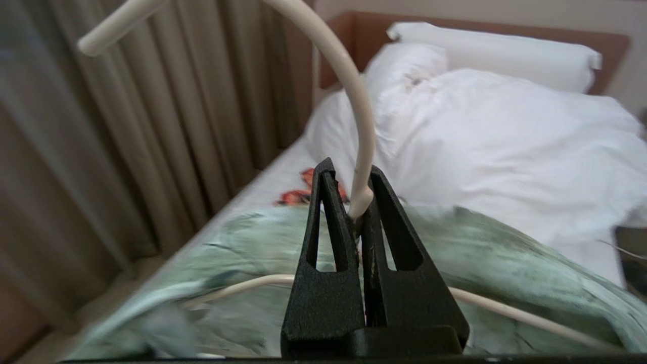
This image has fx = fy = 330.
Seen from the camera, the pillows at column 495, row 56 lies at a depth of 49.4 in.
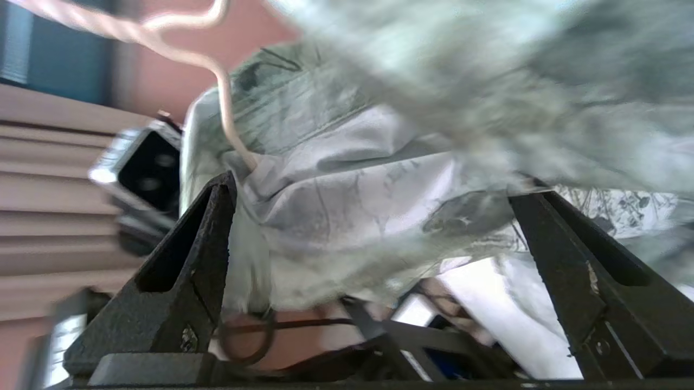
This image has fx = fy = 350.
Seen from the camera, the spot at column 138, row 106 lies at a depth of 51.5 in.
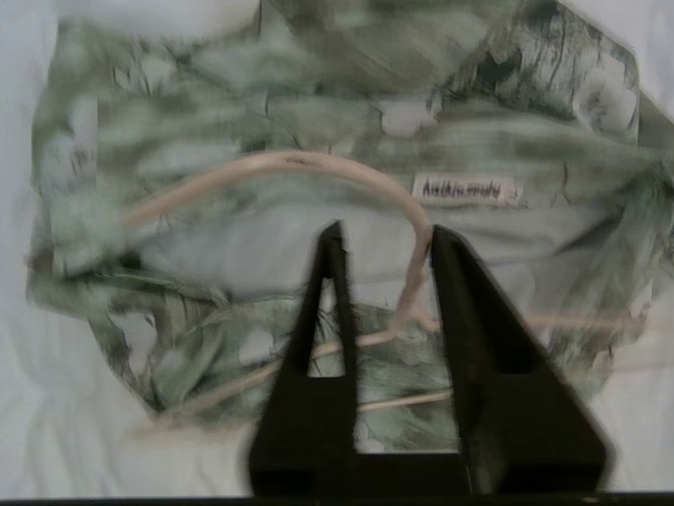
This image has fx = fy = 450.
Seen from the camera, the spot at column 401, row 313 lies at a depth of 9.9 in.
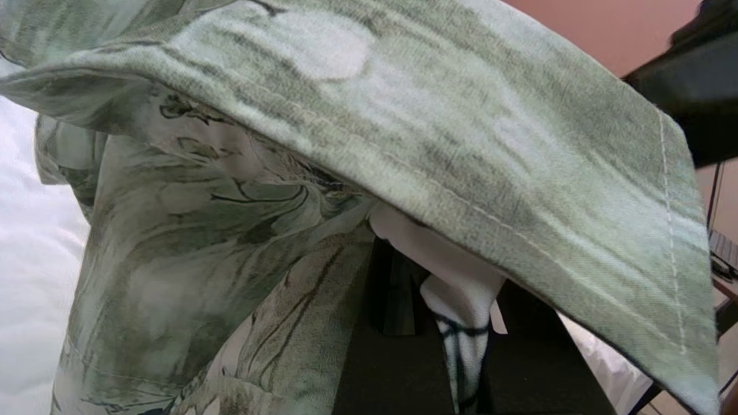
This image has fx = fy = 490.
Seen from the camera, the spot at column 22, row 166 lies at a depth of 23.6 in.
